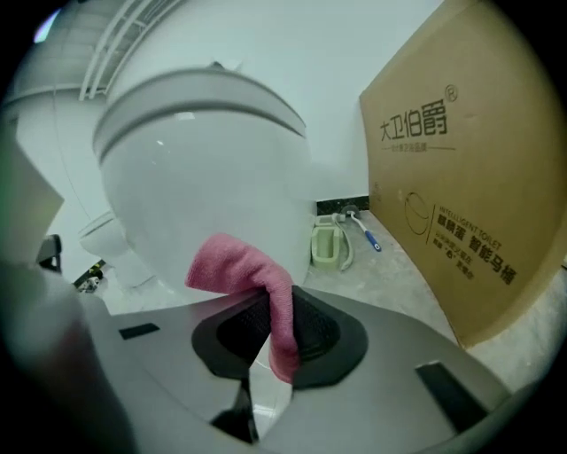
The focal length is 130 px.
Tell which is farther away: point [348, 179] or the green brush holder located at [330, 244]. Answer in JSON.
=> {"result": "point [348, 179]"}
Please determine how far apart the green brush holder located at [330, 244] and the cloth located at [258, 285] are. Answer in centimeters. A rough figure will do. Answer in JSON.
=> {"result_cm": 42}
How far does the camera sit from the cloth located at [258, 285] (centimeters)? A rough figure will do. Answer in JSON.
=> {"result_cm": 10}
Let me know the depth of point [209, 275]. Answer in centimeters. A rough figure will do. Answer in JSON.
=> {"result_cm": 9}
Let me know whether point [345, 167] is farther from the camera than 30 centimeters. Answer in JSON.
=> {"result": true}
